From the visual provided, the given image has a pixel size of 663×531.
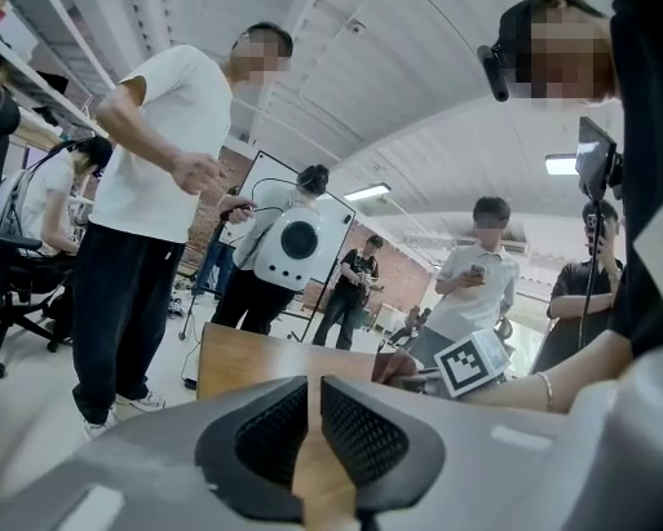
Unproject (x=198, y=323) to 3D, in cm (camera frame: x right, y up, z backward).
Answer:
(-129.6, -56.3, -160.1)

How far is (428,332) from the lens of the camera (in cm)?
108.9

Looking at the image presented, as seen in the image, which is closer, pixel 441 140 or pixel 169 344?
pixel 169 344

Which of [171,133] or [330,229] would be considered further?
[330,229]

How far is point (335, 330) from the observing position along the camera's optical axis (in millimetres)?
3614

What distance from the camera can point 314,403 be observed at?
11.11 inches

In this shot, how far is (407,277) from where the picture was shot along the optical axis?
220.21 inches

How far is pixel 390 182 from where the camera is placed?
331.9 centimetres

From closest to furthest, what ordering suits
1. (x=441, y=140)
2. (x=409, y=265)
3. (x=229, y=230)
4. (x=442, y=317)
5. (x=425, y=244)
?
(x=442, y=317)
(x=229, y=230)
(x=441, y=140)
(x=425, y=244)
(x=409, y=265)

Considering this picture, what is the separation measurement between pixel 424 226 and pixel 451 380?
179.42 inches

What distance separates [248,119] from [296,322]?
363.5 cm

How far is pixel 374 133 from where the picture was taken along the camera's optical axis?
7.859 ft

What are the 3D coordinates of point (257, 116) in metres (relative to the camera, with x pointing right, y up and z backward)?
(-1.107, 2.381, -2.559)

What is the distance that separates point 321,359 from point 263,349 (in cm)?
15.7

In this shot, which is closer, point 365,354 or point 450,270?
point 365,354

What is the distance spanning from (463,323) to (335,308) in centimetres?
145.4

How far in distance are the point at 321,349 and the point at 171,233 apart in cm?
57.1

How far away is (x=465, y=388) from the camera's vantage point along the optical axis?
8.02 inches

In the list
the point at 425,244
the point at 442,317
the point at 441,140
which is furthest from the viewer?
the point at 425,244

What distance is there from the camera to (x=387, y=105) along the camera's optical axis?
185.7 cm

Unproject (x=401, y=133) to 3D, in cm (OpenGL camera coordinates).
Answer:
(81.9, 151.4, -198.4)

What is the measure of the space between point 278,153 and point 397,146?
8.095 feet

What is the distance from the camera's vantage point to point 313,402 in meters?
0.285
